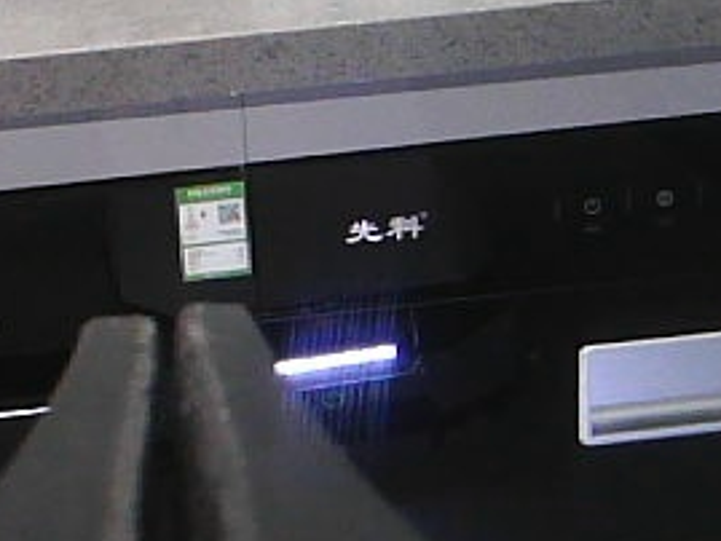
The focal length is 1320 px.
(1) Guess how far the spot at pixel (499, 183) is from the lens.
(A) 34.4 inches (B) 128.3 inches (C) 82.8 inches (D) 53.4 inches
Solution: (A) 34.4 inches
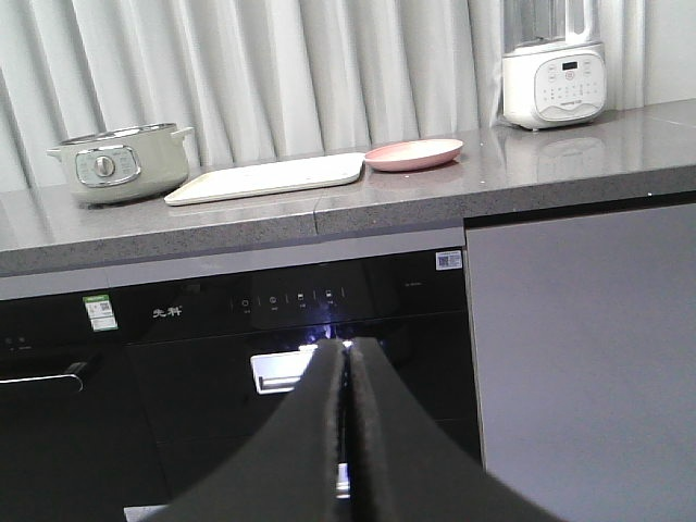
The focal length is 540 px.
(2) Guess how far the blender at pixel (554, 70) is from the lens.
(A) 13.5 inches (B) 24.6 inches (C) 7.4 inches (D) 44.8 inches
Solution: (D) 44.8 inches
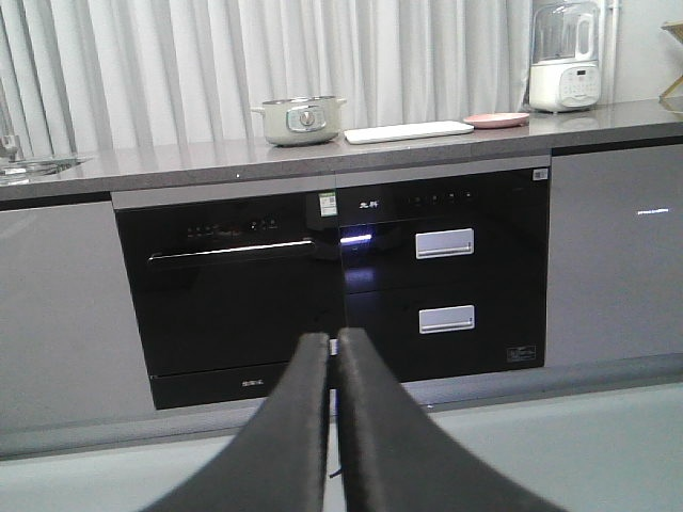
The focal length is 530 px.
(3) Guess how far the green pot at pixel (302, 120) is from the lens.
(A) 61.4 inches (B) 28.2 inches (C) 133.7 inches (D) 13.0 inches
Solution: (A) 61.4 inches
